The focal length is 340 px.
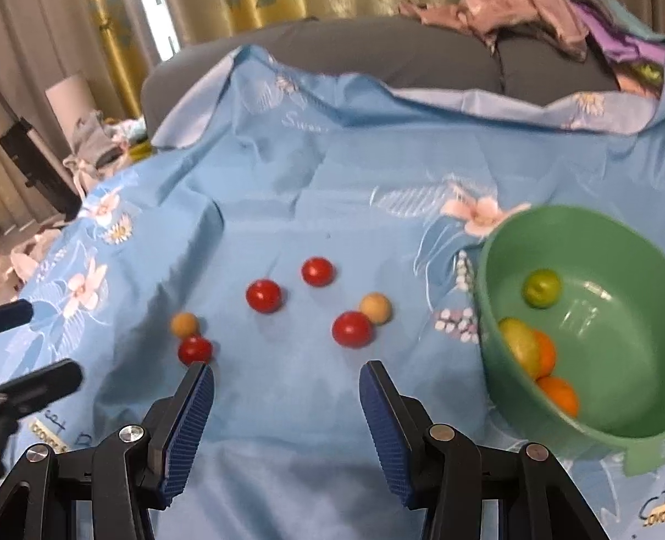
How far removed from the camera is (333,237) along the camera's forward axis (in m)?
0.36

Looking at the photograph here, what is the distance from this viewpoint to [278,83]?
0.56 meters

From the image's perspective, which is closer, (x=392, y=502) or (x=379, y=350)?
(x=392, y=502)

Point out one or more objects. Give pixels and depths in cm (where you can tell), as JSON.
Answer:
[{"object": "blue floral cloth", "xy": [292, 432], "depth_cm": 21.0}, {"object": "green bowl", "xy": [621, 415]}, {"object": "green fruit", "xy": [540, 289], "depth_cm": 24.4}]

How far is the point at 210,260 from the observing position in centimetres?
35.0

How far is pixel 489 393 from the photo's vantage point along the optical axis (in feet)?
0.63

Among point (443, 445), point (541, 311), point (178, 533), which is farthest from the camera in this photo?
point (541, 311)

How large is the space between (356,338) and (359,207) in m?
0.16

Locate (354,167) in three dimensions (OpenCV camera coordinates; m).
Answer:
(0.032, -0.139, 0.446)

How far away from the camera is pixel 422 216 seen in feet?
1.13

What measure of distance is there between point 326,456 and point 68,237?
50.2 cm

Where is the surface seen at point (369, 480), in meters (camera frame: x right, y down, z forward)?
(0.024, 0.119, 0.165)

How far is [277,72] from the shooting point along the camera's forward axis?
0.54 metres

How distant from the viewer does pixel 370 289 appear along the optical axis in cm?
30.1

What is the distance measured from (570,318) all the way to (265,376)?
266mm

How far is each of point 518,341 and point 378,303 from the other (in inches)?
4.58

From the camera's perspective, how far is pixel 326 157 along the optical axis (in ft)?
1.57

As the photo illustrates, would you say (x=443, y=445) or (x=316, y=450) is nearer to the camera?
(x=443, y=445)
